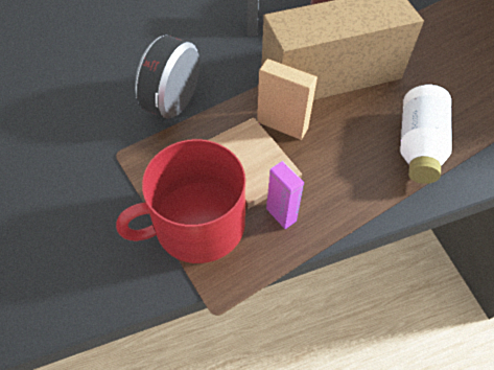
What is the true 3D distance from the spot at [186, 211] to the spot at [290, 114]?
0.149 m

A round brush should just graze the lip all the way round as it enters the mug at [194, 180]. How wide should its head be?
0.086 m

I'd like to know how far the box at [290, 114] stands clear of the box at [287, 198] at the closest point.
0.084 m

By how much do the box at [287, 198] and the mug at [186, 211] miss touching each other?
0.023 m

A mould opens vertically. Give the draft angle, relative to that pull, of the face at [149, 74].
46 deg

